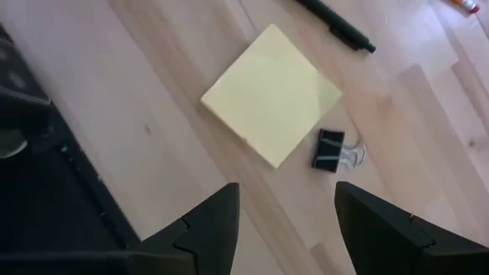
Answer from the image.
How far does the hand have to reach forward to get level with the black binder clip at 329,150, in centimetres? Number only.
10.6
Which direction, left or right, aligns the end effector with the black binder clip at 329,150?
right
